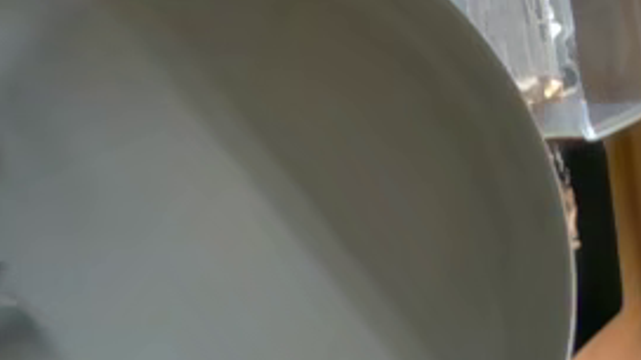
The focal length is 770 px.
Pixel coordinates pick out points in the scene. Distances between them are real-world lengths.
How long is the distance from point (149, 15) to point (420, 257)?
96 millimetres

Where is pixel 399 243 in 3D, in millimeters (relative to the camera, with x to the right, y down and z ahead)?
(22, 18, 212)

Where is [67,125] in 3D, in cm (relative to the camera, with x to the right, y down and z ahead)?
(-6.9, -1.5, 23.1)

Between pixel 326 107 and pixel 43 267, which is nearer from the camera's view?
pixel 326 107

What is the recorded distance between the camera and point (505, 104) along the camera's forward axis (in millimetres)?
187

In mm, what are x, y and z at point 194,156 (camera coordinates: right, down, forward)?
(-34, -6, 226)

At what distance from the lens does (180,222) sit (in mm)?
230

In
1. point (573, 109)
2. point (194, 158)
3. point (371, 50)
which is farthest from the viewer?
point (573, 109)

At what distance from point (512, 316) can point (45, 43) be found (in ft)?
0.475

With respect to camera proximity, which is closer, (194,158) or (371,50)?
(371,50)

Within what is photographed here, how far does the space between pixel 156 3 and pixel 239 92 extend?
30 millimetres

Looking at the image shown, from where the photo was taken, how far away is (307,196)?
8.61 inches

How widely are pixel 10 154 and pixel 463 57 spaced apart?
132 mm

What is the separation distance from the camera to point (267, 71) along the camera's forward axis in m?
0.213

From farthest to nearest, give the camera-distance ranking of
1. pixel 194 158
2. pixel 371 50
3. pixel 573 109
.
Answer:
1. pixel 573 109
2. pixel 194 158
3. pixel 371 50

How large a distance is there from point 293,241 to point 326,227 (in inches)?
0.43

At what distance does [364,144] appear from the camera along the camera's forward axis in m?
0.210

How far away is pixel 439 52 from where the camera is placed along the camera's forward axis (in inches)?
7.54

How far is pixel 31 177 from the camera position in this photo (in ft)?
0.778

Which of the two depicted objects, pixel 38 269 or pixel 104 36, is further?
pixel 38 269

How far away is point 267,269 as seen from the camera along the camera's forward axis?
226 millimetres

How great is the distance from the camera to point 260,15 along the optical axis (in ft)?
0.680
